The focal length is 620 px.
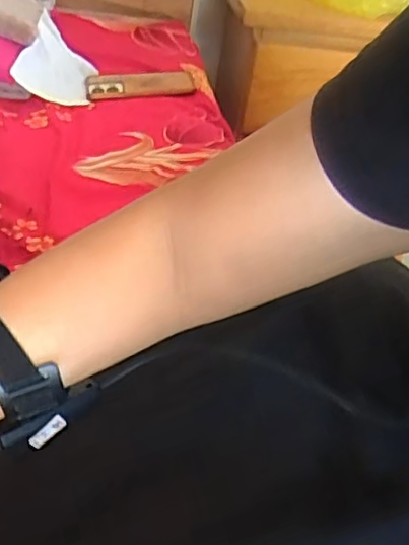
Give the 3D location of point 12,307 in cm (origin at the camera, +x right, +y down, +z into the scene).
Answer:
(-10.5, 1.9, 33.4)

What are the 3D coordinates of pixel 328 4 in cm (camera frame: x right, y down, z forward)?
(20.1, -43.6, 104.5)

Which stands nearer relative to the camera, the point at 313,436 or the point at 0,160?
the point at 313,436

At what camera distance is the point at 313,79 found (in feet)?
3.769

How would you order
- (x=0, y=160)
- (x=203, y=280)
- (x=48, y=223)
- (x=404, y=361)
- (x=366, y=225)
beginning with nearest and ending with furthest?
(x=366, y=225), (x=203, y=280), (x=404, y=361), (x=48, y=223), (x=0, y=160)

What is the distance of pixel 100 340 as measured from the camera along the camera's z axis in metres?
0.342

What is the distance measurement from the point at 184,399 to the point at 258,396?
5.2 cm

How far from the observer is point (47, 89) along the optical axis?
89.7 cm

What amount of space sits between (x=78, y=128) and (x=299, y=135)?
60.6cm

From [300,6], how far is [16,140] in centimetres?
54.0

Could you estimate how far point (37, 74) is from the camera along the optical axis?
34.93 inches

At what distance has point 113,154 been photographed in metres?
0.777

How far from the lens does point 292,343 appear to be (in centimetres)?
50.5

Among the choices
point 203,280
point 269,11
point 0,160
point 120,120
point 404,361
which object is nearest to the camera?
point 203,280

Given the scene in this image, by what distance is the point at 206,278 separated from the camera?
1.107 ft

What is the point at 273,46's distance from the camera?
3.471 feet

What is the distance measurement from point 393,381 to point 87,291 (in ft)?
0.851

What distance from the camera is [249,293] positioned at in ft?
1.146

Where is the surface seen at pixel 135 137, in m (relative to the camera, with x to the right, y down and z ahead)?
(-0.090, -0.175, 0.809)

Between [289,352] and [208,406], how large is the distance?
95mm

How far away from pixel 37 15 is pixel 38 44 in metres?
0.054

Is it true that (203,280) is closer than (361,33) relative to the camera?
Yes
